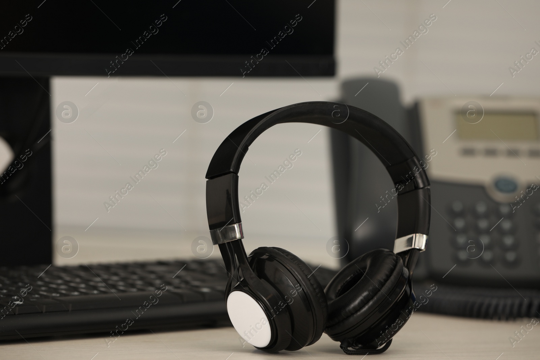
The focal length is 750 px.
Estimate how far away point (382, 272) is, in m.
0.558
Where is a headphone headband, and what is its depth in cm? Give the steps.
Position in the image: (339, 121)
Opposite edges: (210, 164), (424, 171)
Size in pixels = √((424 − 210)² + (171 − 164)²) = 214 px
Physical size ≈ 16.1 cm
Distance from the camera = focal length × physical size / size in pixels = 750 × 16.1 / 214 = 56.4 cm
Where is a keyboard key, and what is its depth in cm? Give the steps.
Position in the image: (114, 300)
Opposite edges: (61, 302), (178, 298)
Size in pixels = √((178 − 61)² + (302 − 298)²) = 117 px
Physical size ≈ 9.4 cm
Distance from the camera = focal length × physical size / size in pixels = 750 × 9.4 / 117 = 60.3 cm
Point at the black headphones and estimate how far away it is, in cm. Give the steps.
Position in the image: (288, 280)
Opposite edges: (312, 343), (329, 103)
Size in pixels = √((329 − 312)² + (343 − 103)²) = 241 px
Physical size ≈ 17.6 cm
Distance from the camera = focal length × physical size / size in pixels = 750 × 17.6 / 241 = 54.8 cm
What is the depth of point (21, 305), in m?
0.573
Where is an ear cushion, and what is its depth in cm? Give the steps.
Position in the image: (306, 287)
Opposite edges: (279, 248), (322, 334)
Size in pixels = √((322 − 279)² + (334 − 248)²) = 96 px
Physical size ≈ 6.9 cm
Distance from the camera = focal length × physical size / size in pixels = 750 × 6.9 / 96 = 53.9 cm
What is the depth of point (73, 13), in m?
0.804
